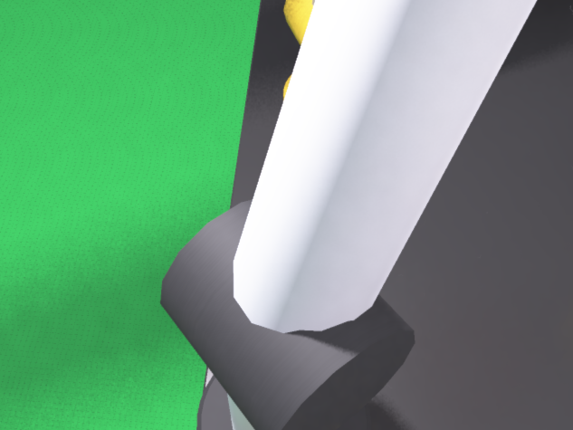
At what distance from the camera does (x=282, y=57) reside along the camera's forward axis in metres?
0.851

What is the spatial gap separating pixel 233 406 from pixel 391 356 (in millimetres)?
131

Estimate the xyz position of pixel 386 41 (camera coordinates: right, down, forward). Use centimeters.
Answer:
(3.6, -6.3, 26.5)

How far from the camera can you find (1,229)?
1817 millimetres

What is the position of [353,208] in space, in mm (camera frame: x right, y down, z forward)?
(29, -3, 317)

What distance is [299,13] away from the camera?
0.686 meters

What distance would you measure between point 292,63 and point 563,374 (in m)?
0.443

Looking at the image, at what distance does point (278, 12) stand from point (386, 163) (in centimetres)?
64.4

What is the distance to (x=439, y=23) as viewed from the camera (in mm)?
256

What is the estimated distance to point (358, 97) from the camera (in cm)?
28.2

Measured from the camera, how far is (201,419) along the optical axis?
566 millimetres

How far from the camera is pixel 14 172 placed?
192.3 centimetres

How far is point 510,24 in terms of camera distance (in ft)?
0.873

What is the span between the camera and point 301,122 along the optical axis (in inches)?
12.14

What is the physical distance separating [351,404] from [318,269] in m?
0.124

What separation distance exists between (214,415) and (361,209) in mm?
311

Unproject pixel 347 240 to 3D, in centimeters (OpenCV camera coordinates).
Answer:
(2.7, 1.1, 33.0)
